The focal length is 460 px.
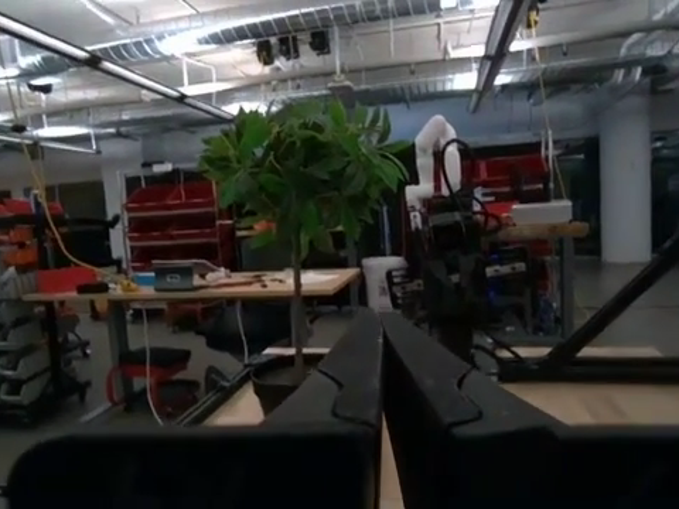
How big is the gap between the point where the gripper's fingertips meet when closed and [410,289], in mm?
514

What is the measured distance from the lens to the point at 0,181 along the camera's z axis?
497.0cm

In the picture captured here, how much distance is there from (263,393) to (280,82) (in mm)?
4846

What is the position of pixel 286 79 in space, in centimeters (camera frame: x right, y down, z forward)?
(-53.6, -176.1, 463.0)

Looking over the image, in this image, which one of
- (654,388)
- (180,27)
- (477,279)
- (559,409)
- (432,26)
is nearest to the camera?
(477,279)

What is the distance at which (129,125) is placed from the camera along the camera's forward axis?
5144mm

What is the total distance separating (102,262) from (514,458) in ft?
11.203

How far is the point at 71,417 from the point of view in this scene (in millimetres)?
2722

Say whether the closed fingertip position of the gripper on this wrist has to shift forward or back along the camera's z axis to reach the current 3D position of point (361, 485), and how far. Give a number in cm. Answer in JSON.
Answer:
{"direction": "back", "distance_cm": 7.3}

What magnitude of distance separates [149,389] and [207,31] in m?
2.797

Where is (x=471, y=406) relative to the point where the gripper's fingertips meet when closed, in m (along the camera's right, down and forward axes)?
(0.009, 0.001, -0.046)

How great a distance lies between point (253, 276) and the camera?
277.8cm

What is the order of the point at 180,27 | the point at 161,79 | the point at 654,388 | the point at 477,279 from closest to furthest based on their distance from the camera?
the point at 477,279, the point at 654,388, the point at 180,27, the point at 161,79

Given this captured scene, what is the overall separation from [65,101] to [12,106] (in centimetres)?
51.1

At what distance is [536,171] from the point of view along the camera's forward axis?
3.553 metres

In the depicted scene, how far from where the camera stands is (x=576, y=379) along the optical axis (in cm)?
71.3

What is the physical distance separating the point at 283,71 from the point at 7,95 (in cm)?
296.9

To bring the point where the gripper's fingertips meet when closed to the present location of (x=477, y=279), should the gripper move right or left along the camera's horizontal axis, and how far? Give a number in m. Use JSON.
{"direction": "right", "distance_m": 0.162}

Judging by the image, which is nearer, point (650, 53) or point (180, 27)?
point (180, 27)

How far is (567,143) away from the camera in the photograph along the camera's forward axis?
4.839 metres

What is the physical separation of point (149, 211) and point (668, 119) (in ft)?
17.407

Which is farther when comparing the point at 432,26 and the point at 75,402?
the point at 432,26

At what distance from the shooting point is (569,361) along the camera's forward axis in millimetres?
726

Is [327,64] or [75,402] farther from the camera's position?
[327,64]

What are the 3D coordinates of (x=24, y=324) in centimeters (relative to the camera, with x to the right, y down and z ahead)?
(-190.5, 42.4, 273.9)

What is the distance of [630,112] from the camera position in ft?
15.489

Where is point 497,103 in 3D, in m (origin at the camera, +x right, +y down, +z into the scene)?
(1.725, -1.647, 5.016)
